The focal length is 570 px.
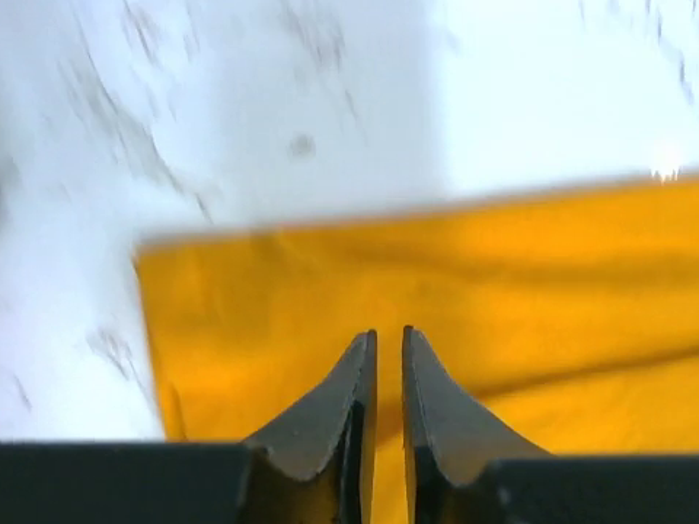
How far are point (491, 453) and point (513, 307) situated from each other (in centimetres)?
19.2

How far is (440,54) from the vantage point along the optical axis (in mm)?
234

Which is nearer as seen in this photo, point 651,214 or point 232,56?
point 232,56

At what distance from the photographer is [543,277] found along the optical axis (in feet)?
0.834

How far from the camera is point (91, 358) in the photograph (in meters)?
0.239

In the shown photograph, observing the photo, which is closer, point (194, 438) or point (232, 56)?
point (232, 56)

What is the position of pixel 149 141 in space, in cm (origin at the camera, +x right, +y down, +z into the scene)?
(-7.7, -4.6, 22.6)

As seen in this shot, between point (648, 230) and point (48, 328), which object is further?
point (648, 230)

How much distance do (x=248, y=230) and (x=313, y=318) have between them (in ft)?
0.149

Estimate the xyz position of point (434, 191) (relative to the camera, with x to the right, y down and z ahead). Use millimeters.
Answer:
(37, -30, 243)

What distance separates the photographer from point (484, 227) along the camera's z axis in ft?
0.813

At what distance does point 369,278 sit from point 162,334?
88 mm

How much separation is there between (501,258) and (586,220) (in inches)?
1.72

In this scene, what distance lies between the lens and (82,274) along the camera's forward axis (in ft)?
0.762

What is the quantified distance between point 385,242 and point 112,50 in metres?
0.127

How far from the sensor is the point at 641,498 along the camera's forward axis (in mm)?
30

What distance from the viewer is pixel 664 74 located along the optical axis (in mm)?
247

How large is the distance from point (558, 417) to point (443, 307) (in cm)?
8.3

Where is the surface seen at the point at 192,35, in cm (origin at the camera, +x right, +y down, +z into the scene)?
(-5.9, -8.6, 22.2)

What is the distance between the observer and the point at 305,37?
22.6cm

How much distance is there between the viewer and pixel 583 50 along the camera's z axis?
0.240 metres
